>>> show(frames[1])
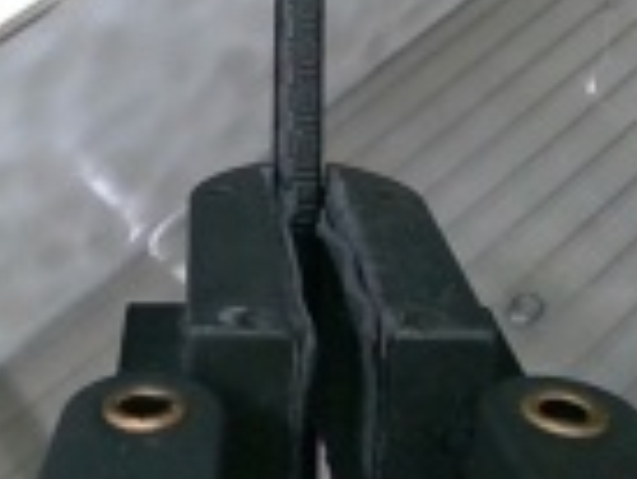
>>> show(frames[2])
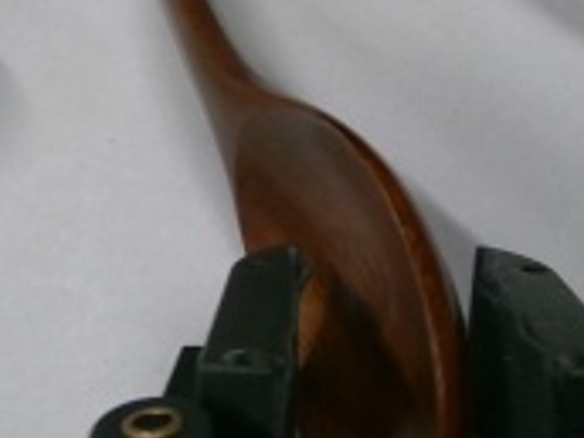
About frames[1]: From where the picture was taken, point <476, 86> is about 254 millimeters away.
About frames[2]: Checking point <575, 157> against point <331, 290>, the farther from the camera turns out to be point <575, 157>.
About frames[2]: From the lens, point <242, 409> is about 67 millimeters away.
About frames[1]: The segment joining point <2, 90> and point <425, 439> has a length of 135 millimeters.
